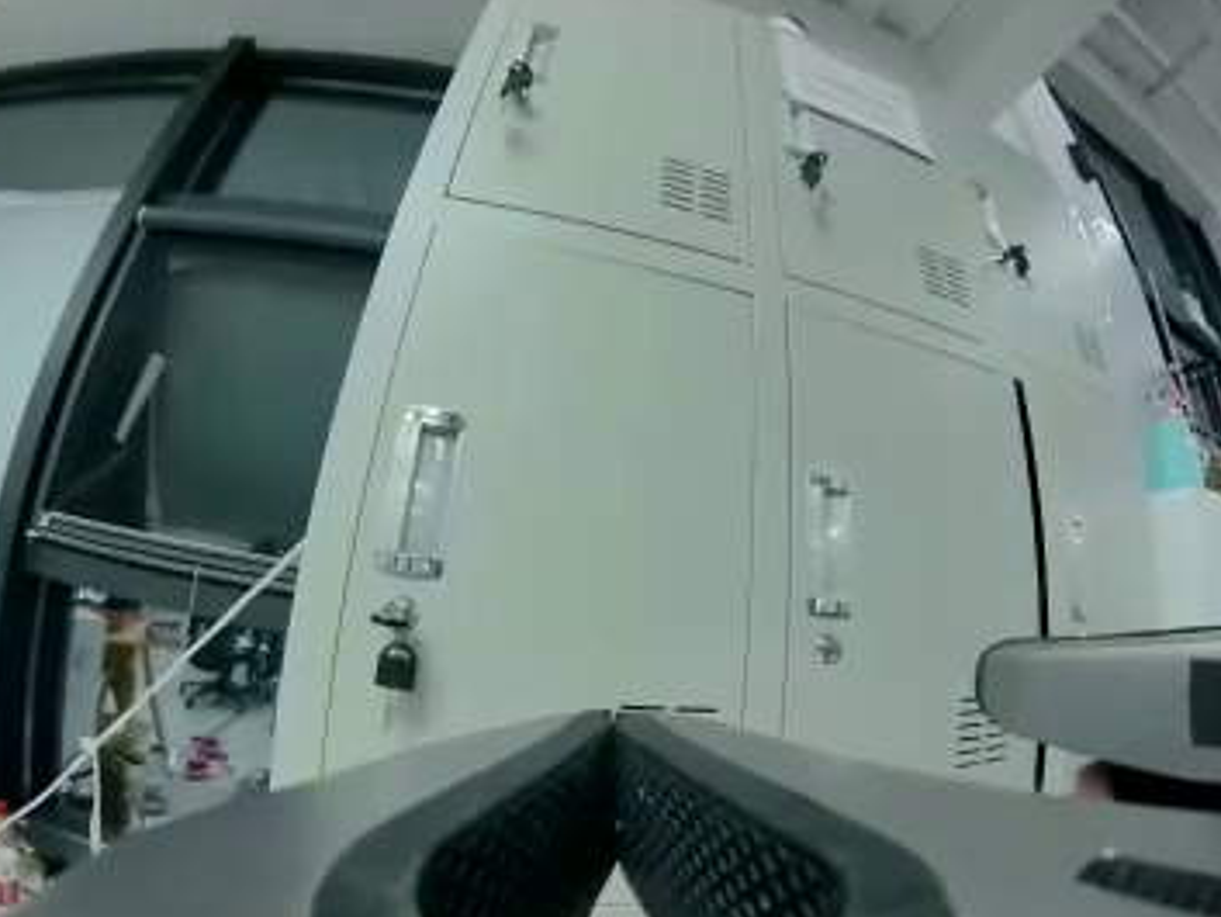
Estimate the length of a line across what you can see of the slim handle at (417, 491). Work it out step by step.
True size ≈ 11.7 cm
Edges: (407, 577), (429, 405)
Apparent size = √((429 - 407)² + (577 - 405)²) = 173 px
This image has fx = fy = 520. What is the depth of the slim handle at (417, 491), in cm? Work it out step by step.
Depth = focal length × true size / apparent size = 520 × 11.7 / 173 = 35.2 cm
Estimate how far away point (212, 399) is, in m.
1.057
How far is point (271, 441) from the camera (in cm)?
107.1
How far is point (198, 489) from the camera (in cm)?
101.7
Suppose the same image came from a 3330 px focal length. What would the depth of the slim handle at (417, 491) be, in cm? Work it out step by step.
Depth = focal length × true size / apparent size = 3330 × 11.7 / 173 = 225.2 cm
